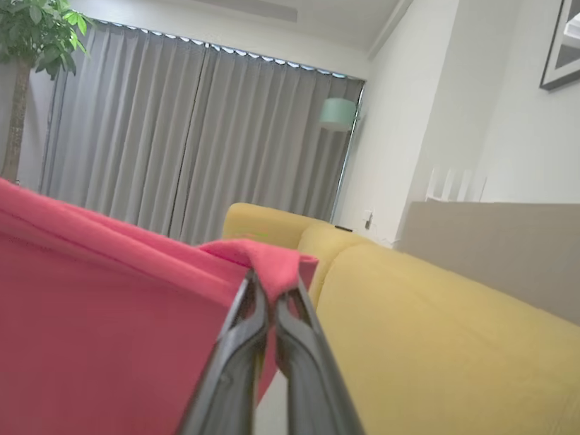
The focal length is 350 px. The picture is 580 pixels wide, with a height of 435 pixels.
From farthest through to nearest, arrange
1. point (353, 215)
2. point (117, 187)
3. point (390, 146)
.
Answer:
point (117, 187), point (353, 215), point (390, 146)

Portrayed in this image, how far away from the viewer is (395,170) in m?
1.91

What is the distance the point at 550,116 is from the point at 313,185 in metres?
2.37

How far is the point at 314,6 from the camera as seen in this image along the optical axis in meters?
2.98

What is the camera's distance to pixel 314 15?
10.147 feet

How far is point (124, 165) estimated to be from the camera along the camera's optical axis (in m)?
3.41

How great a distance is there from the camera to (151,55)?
134.06 inches

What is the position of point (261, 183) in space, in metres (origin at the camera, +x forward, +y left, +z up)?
(3.496, 0.285, 0.339)

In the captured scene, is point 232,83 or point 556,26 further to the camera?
point 232,83

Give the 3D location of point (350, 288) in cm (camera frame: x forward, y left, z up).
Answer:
(102.2, -17.8, -21.0)

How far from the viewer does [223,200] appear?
3.47 metres

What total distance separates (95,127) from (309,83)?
214.1 cm

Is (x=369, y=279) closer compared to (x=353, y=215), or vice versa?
(x=369, y=279)

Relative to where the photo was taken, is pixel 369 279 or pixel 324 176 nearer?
pixel 369 279

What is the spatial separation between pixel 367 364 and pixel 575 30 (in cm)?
128.7

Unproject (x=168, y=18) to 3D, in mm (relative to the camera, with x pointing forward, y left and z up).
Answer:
(3363, 1155, 1891)

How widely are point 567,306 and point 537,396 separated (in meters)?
0.43

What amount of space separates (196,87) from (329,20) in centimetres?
135.3

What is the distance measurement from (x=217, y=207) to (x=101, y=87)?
5.354ft

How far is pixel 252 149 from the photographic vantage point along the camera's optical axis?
3480mm

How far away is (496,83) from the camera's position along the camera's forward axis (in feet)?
5.30

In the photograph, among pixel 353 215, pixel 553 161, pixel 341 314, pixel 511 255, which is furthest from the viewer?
pixel 353 215

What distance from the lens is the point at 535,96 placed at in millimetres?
1360
